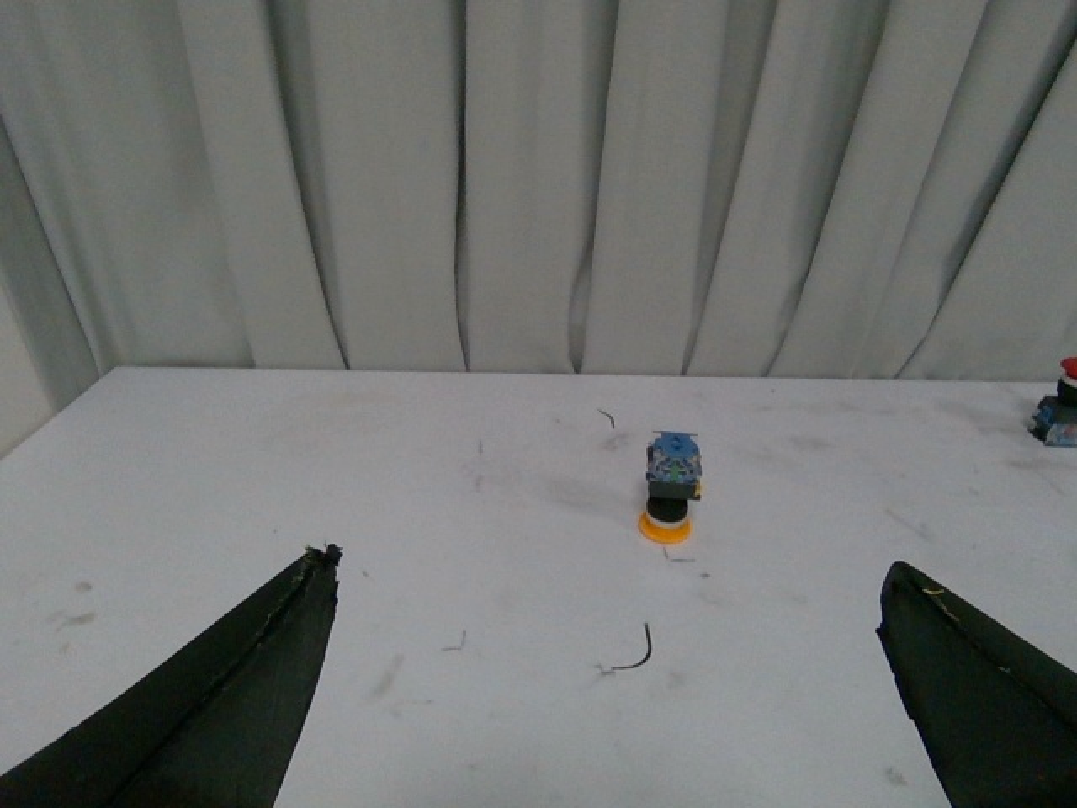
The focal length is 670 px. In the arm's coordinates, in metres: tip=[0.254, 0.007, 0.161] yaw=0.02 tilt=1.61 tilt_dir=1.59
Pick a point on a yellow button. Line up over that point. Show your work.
Yellow button: at (670, 494)
Going straight down, the gripper lands: below the image
Error right in the image ~ 0.086 m
Error up in the image ~ 0.302 m
Image right, in the arm's axes = (cos(yaw), sin(yaw)) = (cos(0.02), sin(0.02)) = (1.000, 0.020)
Image up, in the arm's axes = (-sin(yaw), cos(yaw)) = (-0.020, 1.000)
Move = error right * image right + error up * image up = 0.086 * (1.000, 0.020) + 0.302 * (-0.020, 1.000) = (0.080, 0.304) m
New position = tip + move = (0.254, 0.007) + (0.080, 0.304) = (0.334, 0.311) m
Length of the move = sqrt(0.080**2 + 0.304**2) = 0.314 m
Lined up before the move (within 0.02 m)? 0.314 >= 0.02, so no
